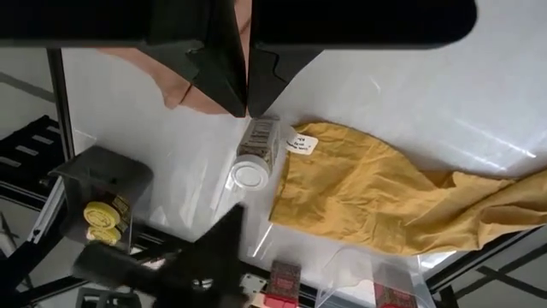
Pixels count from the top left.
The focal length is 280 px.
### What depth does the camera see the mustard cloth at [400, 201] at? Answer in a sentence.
Seen from the camera, the mustard cloth at [400, 201] lies at a depth of 407 mm.

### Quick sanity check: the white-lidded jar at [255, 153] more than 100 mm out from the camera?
Yes

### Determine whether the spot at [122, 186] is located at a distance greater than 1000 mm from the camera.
No

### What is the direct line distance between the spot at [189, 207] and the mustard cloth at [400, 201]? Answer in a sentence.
In the real scene, the spot at [189, 207] and the mustard cloth at [400, 201] are separated by 378 mm, point to point.

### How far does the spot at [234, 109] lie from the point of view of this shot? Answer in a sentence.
The spot at [234, 109] sits 96 mm from the camera.

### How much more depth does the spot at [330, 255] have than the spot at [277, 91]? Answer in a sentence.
Depth-wise, the spot at [330, 255] exceeds the spot at [277, 91] by 474 mm.

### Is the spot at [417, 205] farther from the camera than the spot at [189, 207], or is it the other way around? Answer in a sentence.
Between the spot at [417, 205] and the spot at [189, 207], the object deeper in the scene is the spot at [189, 207].

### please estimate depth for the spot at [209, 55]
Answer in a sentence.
Along the camera's viewing axis, the spot at [209, 55] is 62 mm out.

